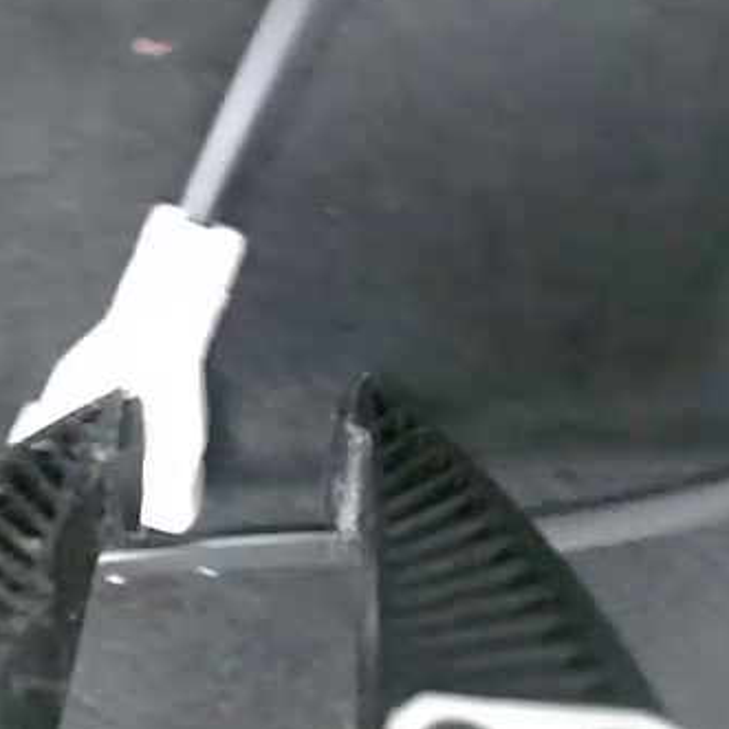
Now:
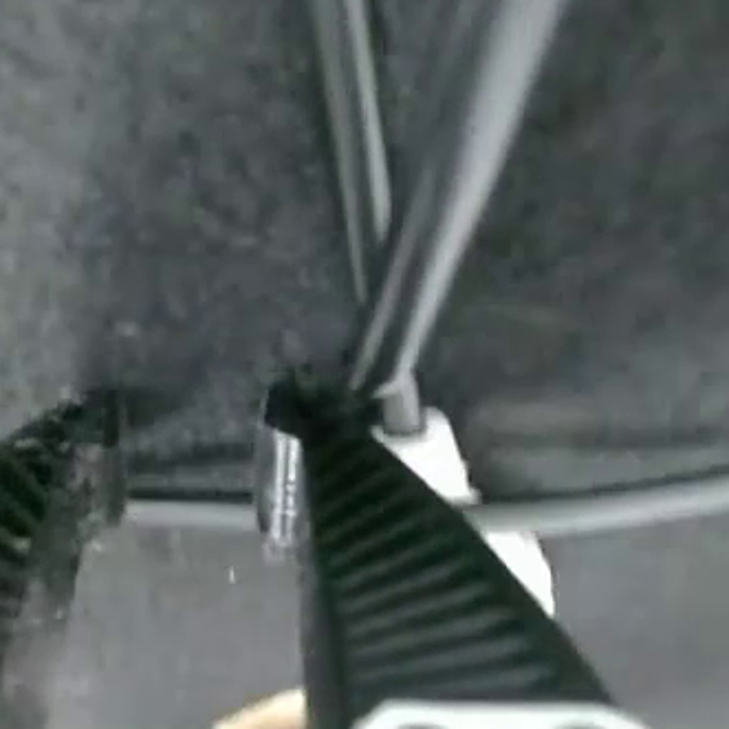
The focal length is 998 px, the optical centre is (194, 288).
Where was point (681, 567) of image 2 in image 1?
out of view
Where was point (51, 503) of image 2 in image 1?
on the gripper
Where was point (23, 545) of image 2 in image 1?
on the gripper
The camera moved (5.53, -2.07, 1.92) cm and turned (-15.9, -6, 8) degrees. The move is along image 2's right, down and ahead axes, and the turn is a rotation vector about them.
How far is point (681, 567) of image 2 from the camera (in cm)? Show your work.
In image 1: out of view, so can't triangulate
Depth by eye ≈ 14.6 cm
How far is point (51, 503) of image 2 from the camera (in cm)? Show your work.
In image 1: it moves with the camera, so can't triangulate
Depth by eye ≈ 10.7 cm
